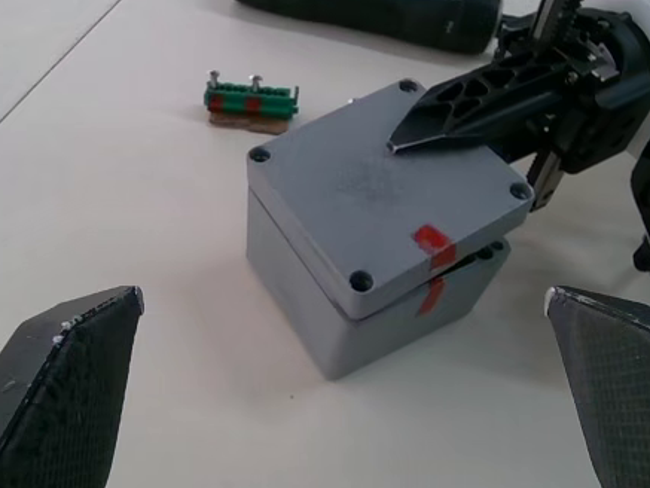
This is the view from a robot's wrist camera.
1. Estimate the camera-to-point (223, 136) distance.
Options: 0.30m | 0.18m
0.30m
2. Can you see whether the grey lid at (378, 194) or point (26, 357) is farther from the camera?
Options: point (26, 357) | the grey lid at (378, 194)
the grey lid at (378, 194)
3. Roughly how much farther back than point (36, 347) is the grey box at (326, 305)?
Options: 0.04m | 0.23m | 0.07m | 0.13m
0.13m
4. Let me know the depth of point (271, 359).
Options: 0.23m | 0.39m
0.23m
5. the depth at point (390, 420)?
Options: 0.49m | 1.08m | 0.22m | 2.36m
0.22m
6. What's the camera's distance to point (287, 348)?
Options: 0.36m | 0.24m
0.24m
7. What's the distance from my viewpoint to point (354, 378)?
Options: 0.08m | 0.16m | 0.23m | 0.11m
0.23m
